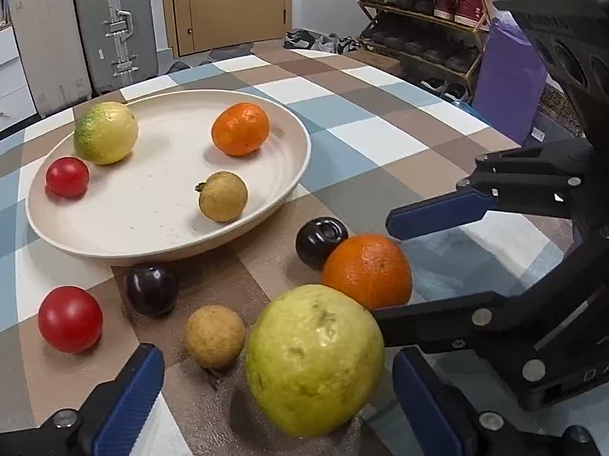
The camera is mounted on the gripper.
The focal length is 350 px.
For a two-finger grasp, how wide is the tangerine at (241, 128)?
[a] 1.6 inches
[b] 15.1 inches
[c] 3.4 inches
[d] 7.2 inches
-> [a]
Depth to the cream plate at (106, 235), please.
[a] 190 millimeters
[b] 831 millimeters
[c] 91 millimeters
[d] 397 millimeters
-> [a]
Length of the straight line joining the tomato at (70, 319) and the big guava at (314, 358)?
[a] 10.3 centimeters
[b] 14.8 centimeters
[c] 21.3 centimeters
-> [a]
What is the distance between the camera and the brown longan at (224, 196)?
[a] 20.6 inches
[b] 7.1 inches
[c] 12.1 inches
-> [b]
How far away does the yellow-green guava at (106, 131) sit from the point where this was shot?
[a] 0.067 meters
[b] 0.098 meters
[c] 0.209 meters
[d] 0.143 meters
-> [c]
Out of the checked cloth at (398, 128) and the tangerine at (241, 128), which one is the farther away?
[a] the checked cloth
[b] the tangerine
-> [a]
